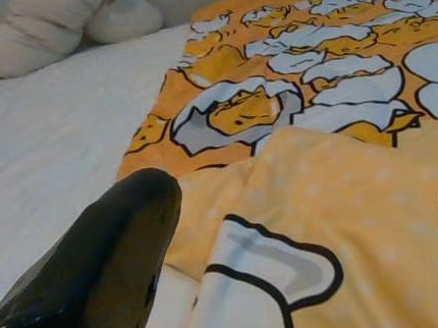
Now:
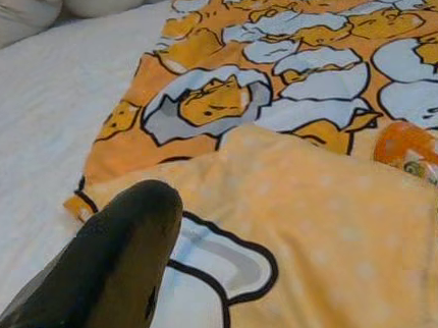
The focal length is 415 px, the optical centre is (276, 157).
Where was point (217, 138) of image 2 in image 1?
[251, 145]
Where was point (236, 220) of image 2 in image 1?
[288, 222]
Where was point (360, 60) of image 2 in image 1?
[390, 65]
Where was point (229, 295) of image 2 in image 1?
[289, 301]
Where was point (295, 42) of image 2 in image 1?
[320, 52]
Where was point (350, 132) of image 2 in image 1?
[393, 133]
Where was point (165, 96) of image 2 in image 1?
[193, 108]
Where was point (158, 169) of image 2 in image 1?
[196, 176]
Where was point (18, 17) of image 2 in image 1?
[42, 45]
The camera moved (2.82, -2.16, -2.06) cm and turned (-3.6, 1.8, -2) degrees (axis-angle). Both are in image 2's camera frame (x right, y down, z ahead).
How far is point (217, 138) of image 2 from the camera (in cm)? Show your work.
Match in image 1: (251, 145)
Lens distortion: small
Corrected for the turn = (251, 145) rotated by (3.6, -1.8, 2) degrees = (239, 118)
Shift in x = 239 - 217 = 22 px
Pixels from centre = 239 - 276 = -37 px
Depth = (focal length · move right - pixels from centre · move ahead) / shift = (415 · 2.82 - (-37) · (-2.06)) / 22 = (1170.3 - 76.22) / 22 = 1094.08 / 22 = 49.7 cm
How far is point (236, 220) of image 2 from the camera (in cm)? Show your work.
Match in image 1: (288, 222)
Lens distortion: small
Corrected for the turn = (288, 222) rotated by (3.6, -1.8, 2) degrees = (273, 196)
Shift in x = 273 - 236 = 37 px
Pixels from centre = 273 - 276 = -3 px
Depth = (focal length · move right - pixels from centre · move ahead) / shift = (415 · 2.82 - (-3) · (-2.06)) / 37 = (1170.3 - 6.18) / 37 = 1164.12 / 37 = 31.5 cm
